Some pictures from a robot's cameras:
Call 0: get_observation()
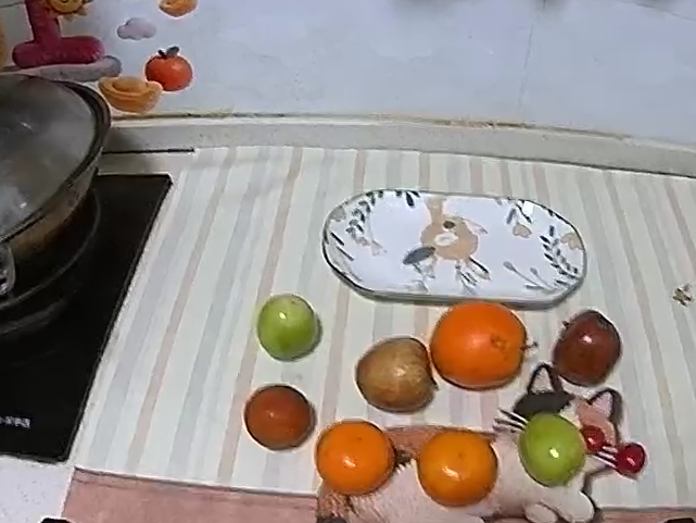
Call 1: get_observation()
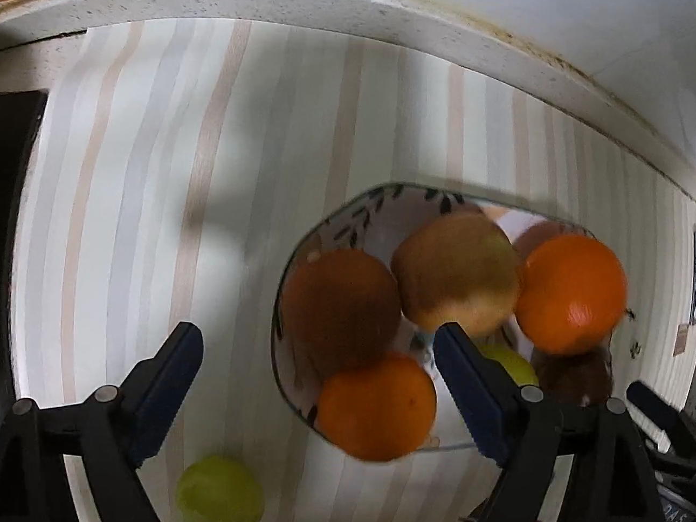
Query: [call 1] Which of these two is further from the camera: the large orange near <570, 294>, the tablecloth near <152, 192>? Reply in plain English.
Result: Between the large orange near <570, 294> and the tablecloth near <152, 192>, the greater distance from the camera belongs to the tablecloth.
